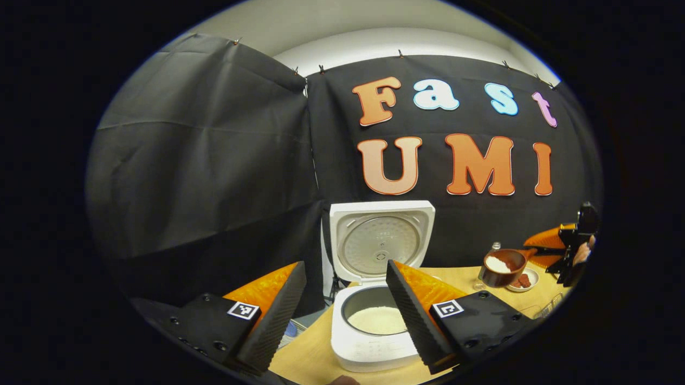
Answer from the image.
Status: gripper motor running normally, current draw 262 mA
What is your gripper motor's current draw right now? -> 262 mA
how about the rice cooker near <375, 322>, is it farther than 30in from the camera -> no
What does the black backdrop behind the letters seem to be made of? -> Black fabric
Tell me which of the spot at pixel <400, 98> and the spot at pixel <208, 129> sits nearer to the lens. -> spot at pixel <208, 129>
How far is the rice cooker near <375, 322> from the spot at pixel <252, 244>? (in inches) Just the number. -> 21.4
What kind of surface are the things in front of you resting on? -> A light wood-look tabletop
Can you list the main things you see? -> I see an open white rice cooker, a brown bowl or pan, a small dish, colourful letters on a black backdrop, and orange and black grippers.
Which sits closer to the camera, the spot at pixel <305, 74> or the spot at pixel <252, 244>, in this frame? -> spot at pixel <252, 244>
